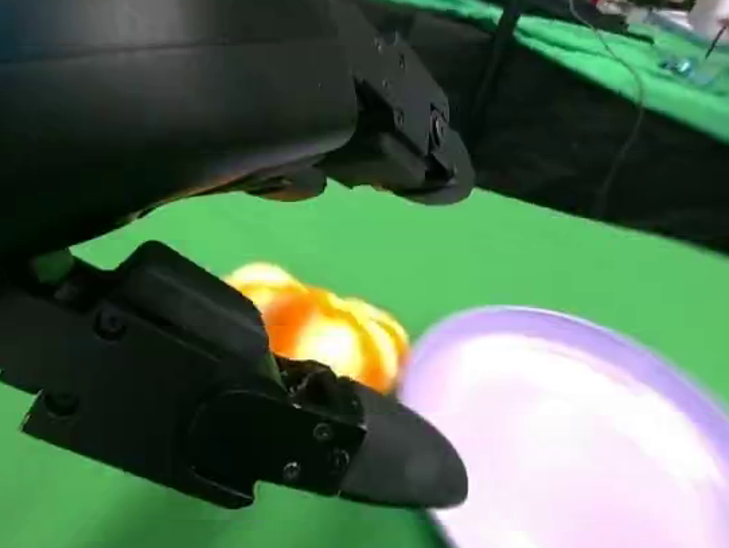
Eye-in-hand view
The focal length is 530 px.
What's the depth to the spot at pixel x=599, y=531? Approx. 23.3 cm.
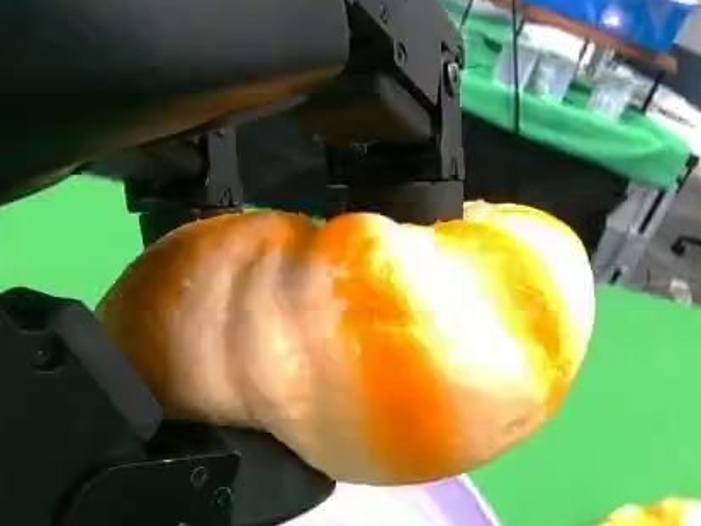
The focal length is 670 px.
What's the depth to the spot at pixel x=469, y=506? Approx. 27.4 cm.
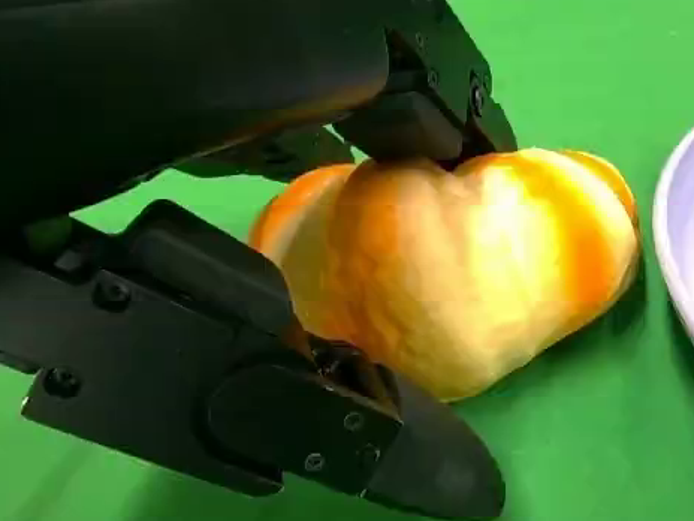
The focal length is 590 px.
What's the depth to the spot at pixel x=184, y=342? Approx. 8.1 cm.
